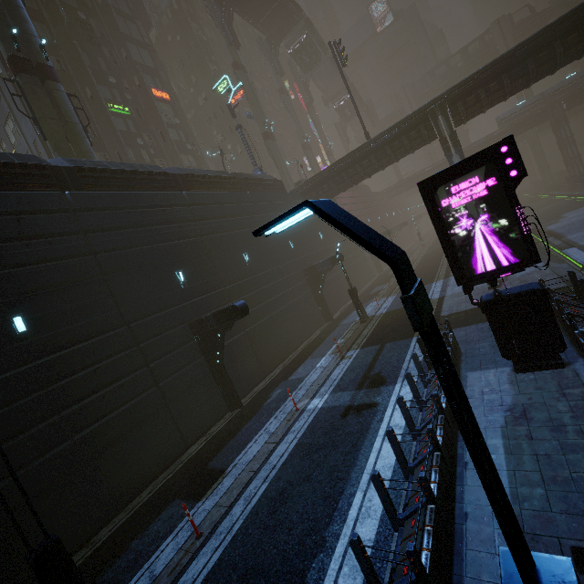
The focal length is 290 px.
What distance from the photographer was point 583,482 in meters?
4.93

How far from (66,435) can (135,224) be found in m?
8.96

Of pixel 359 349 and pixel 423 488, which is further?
pixel 359 349

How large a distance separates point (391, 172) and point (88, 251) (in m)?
81.9

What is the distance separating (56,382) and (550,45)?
30.8 meters

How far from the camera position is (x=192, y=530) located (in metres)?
7.84

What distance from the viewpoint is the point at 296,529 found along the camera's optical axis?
6.45 meters

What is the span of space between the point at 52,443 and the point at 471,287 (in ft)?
44.7

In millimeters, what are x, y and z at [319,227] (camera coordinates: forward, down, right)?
(30047, -6620, 2864)

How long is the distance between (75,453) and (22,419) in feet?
6.40

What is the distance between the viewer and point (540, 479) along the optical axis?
527 centimetres

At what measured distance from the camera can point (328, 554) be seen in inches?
221

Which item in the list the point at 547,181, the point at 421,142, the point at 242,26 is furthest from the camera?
the point at 547,181

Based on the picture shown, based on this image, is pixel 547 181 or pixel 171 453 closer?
pixel 171 453

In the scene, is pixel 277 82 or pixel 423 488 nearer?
pixel 423 488

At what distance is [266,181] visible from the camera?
25281 millimetres

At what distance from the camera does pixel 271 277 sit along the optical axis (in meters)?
20.8

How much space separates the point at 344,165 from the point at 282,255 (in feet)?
32.4

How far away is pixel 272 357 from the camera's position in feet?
61.3

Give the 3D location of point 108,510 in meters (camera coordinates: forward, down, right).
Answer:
(10.01, 7.49, -6.30)

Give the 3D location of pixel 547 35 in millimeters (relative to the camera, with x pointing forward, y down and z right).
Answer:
(18203, -16013, 15956)

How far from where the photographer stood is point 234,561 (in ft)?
20.8

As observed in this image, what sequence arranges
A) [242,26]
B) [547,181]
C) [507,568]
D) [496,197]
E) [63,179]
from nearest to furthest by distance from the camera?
1. [507,568]
2. [496,197]
3. [63,179]
4. [242,26]
5. [547,181]
